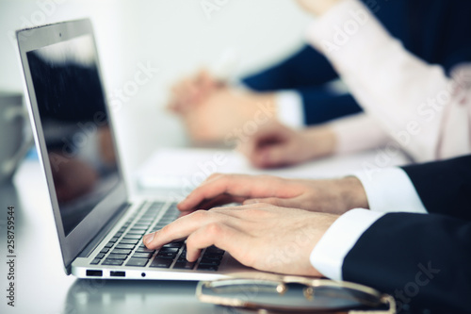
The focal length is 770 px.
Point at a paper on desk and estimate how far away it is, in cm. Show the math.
Location: (235, 163)
Edges: (138, 171), (405, 161)
Size in pixels = sqrt((405 - 138)^2 + (171 - 161)^2) = 267 px
Physical size: about 35.6 cm
Distance = focal length * physical size / size in pixels = 770 * 35.6 / 267 = 102.7 cm
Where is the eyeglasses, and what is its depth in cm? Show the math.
Location: (294, 295)
Edges: (196, 291), (394, 301)
Size in pixels = sqrt((394 - 196)^2 + (301 - 291)^2) = 198 px
Physical size: about 15.0 cm
Distance = focal length * physical size / size in pixels = 770 * 15.0 / 198 = 58.3 cm
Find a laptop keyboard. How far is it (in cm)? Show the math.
Location: (146, 256)
Edges: (111, 239), (223, 254)
Size in pixels = sqrt((223 - 111)^2 + (254 - 239)^2) = 113 px
Physical size: about 9.8 cm
Distance = focal length * physical size / size in pixels = 770 * 9.8 / 113 = 66.8 cm
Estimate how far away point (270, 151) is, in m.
1.035
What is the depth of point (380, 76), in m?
0.959
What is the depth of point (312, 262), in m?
0.619
